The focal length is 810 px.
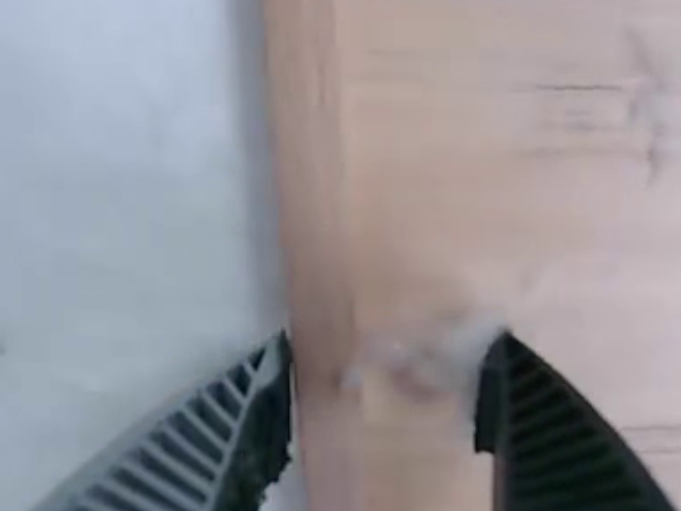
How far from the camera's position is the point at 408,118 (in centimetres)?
11.9

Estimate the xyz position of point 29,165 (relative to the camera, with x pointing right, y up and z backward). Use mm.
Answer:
(-46, 13, -120)

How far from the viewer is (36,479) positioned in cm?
13.3

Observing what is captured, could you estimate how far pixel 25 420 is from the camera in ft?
0.43

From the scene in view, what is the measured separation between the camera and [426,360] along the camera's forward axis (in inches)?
5.12

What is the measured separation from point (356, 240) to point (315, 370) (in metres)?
0.02

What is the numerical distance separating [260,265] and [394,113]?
0.03m

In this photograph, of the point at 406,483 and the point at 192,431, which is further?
the point at 406,483

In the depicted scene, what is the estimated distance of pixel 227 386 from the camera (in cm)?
11.2

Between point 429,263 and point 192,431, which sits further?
point 429,263

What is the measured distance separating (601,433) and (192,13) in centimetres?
8.0

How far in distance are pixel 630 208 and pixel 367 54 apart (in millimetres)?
46

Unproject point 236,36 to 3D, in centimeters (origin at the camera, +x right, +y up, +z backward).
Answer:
(-1.5, 3.2, -11.5)

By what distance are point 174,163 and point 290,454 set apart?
0.05 m

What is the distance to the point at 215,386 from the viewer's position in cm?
11.3

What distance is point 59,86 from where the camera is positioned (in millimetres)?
117

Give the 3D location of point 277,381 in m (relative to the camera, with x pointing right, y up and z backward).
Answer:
(-0.009, -0.019, -0.120)

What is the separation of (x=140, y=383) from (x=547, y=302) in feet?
0.21

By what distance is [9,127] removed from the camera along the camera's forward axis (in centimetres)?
11.8

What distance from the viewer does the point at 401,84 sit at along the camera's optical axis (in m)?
0.12
